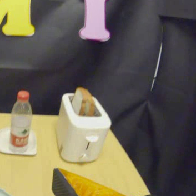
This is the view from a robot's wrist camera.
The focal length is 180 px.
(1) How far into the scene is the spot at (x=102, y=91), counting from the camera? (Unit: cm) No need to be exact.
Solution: Looks like 95 cm.
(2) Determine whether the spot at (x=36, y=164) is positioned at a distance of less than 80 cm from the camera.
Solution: yes
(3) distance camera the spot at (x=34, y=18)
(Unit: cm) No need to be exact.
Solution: Close to 68 cm.
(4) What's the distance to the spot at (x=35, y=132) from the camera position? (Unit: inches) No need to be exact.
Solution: Around 24 in.
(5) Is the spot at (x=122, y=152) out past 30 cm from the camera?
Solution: yes
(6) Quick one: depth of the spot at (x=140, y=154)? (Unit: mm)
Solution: I'd estimate 1013 mm.
